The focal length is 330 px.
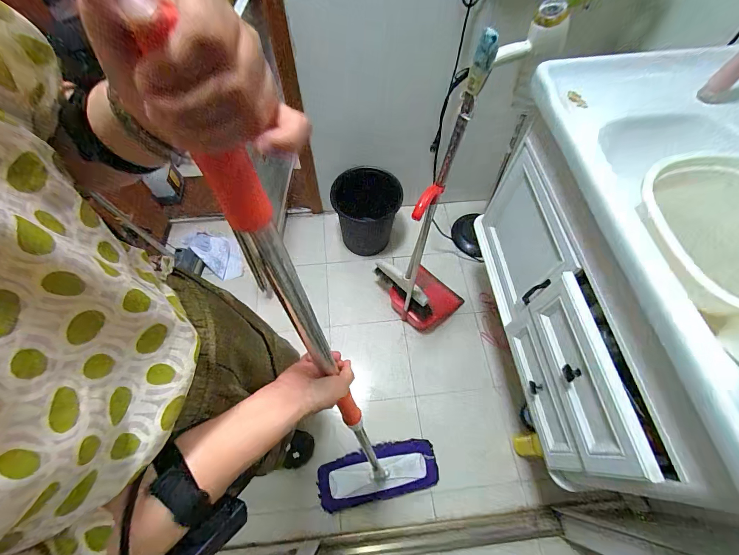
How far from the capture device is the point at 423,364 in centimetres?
131.5

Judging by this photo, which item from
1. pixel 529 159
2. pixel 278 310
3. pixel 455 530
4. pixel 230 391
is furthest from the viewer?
pixel 278 310

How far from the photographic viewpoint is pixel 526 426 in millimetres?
1187

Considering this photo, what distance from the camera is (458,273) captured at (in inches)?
60.37

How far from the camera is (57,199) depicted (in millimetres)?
210

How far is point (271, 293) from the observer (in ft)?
4.615

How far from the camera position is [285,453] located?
110.1cm

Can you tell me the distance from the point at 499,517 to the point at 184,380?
46.01 inches

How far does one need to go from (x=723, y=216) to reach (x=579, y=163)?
278 millimetres

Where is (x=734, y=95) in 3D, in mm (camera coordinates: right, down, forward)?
(743, -371, 674)

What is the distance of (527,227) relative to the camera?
3.196 ft

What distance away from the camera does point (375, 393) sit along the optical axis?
1232 mm

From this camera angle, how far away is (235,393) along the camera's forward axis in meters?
0.411

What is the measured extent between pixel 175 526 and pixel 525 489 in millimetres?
1154

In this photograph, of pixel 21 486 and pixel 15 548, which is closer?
pixel 21 486

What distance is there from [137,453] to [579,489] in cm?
88.0

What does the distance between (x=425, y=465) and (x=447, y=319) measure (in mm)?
547

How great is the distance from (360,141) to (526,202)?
0.909 m

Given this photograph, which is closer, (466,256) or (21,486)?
(21,486)

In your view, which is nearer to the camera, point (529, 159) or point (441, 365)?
point (529, 159)

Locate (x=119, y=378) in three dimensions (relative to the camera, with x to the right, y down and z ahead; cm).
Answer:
(-18.7, 7.6, 24.1)

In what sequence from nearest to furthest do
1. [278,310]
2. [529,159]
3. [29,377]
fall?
[29,377]
[529,159]
[278,310]

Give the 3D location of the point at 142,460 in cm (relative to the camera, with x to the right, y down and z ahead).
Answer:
(-17.6, 14.2, 25.1)
